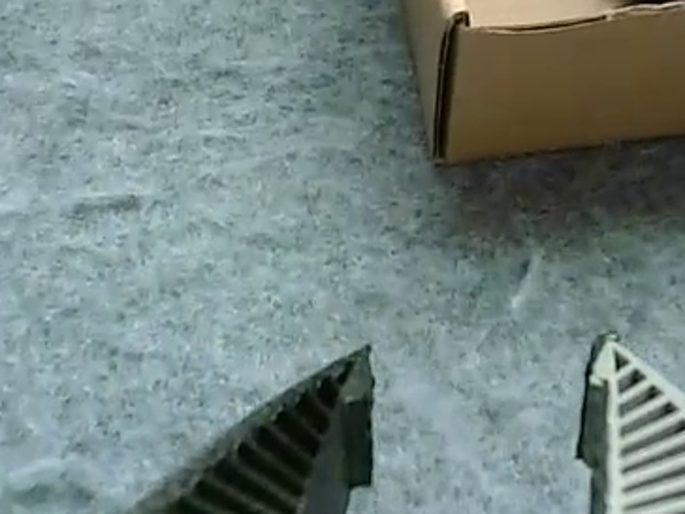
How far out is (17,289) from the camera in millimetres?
186

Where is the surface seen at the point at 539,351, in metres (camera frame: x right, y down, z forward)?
(0.040, 0.019, 0.172)

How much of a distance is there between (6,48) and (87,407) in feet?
0.304

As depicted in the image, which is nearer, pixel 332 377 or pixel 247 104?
pixel 332 377

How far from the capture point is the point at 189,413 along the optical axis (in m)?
0.173

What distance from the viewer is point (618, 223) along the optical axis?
0.182 meters

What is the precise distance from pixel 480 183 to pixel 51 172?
96mm

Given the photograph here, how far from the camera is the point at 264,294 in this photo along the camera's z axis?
181 mm

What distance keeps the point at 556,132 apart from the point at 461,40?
1.71 inches

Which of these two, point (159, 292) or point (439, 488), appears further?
point (159, 292)

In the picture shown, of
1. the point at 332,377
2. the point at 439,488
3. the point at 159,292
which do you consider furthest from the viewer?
the point at 159,292

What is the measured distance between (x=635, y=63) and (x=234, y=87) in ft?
0.304

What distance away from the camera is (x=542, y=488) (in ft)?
0.530

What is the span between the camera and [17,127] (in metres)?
0.202

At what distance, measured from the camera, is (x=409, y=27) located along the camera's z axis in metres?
0.199

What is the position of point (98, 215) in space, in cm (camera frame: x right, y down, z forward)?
(-5.3, -0.9, 19.2)

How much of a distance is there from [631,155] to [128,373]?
4.67 inches

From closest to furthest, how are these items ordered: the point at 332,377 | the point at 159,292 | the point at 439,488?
the point at 332,377 → the point at 439,488 → the point at 159,292

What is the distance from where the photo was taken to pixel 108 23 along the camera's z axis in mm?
212

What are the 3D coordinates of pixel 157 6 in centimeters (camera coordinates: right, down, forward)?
(-4.5, -6.2, 21.3)

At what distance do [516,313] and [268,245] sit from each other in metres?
0.055

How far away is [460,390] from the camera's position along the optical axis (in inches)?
6.70

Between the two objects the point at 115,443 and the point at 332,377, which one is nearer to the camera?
the point at 332,377
